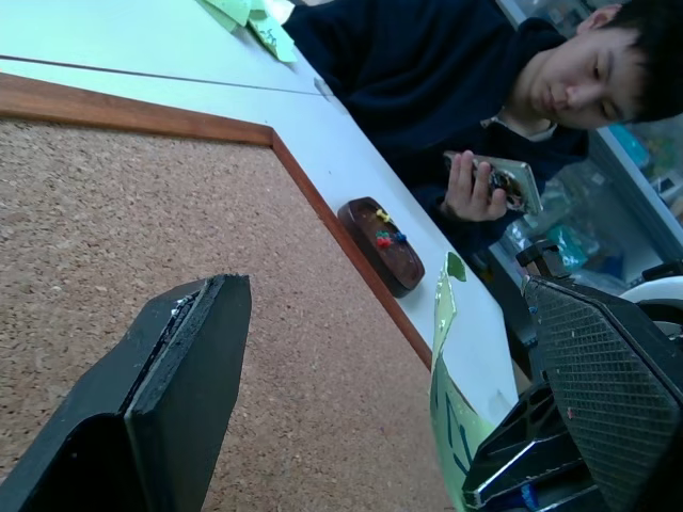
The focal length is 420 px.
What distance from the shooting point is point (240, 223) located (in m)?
0.205

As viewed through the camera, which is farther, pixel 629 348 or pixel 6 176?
pixel 6 176

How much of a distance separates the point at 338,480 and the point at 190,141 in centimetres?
17.1

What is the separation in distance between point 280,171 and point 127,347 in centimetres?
22.5

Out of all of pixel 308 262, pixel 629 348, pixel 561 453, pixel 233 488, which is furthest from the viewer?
pixel 308 262

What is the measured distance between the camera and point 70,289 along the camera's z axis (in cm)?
11.9

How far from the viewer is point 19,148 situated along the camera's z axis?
0.132m

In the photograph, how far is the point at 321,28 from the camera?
0.725m

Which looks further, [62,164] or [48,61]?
[48,61]

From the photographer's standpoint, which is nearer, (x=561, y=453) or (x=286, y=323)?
(x=561, y=453)

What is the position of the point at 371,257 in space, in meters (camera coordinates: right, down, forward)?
(0.024, -0.002, 0.323)

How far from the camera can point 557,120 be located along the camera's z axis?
68.5 cm

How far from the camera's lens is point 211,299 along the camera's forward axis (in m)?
0.077

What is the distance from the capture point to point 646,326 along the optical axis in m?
0.071

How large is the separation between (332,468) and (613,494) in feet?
0.352

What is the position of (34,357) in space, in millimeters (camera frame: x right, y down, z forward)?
(-75, 24, 102)

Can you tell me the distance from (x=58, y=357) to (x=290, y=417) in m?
0.080

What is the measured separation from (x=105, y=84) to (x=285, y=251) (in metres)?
0.124

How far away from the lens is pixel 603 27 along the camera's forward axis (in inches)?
23.97

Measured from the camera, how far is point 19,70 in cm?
17.0

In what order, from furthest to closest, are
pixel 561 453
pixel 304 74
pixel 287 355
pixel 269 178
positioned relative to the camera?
pixel 304 74 > pixel 269 178 > pixel 287 355 > pixel 561 453

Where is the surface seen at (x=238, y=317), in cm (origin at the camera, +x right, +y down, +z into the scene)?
(-2.4, 1.3, 9.8)

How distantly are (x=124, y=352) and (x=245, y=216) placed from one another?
154 millimetres
